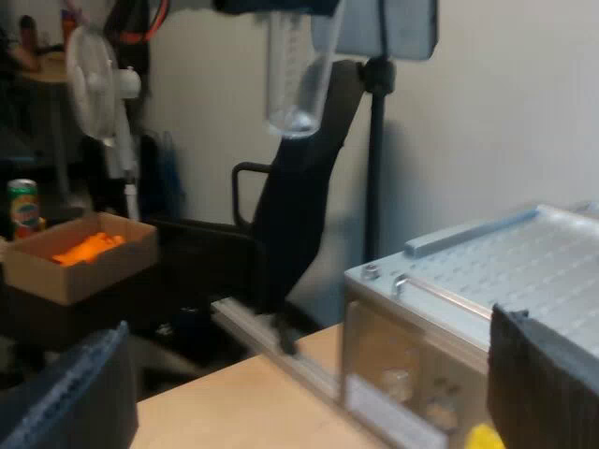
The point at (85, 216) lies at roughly 1.16 metres from the camera.
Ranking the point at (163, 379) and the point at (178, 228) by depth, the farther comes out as the point at (163, 379).
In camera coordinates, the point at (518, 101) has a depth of 1.26 metres.
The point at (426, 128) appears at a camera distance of 1.48 metres.
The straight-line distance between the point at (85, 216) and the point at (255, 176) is 0.94 metres.
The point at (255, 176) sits 2.05 metres from the camera.
